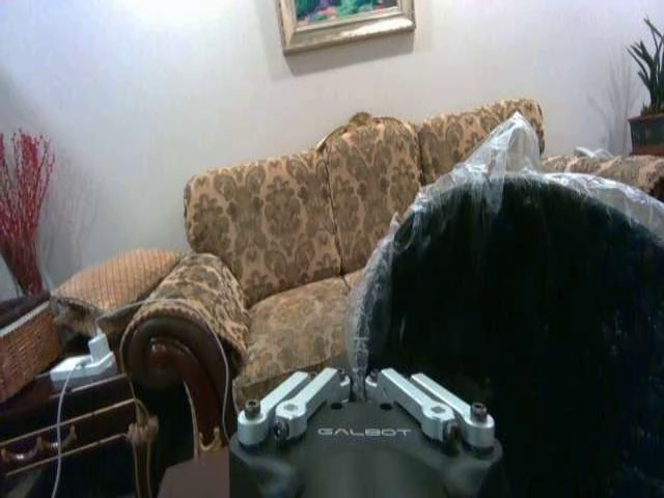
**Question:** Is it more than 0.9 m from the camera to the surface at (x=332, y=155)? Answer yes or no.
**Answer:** yes

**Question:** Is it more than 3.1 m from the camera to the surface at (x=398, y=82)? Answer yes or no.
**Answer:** no

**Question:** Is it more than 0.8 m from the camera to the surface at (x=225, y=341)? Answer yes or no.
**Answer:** yes

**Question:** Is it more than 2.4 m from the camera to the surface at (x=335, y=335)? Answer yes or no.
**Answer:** no

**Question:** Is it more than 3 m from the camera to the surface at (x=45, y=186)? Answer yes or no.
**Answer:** no

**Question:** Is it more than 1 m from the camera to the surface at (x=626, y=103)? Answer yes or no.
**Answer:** yes

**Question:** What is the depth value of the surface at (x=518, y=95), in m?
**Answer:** 2.21

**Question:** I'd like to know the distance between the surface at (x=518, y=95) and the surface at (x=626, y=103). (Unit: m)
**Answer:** 0.88

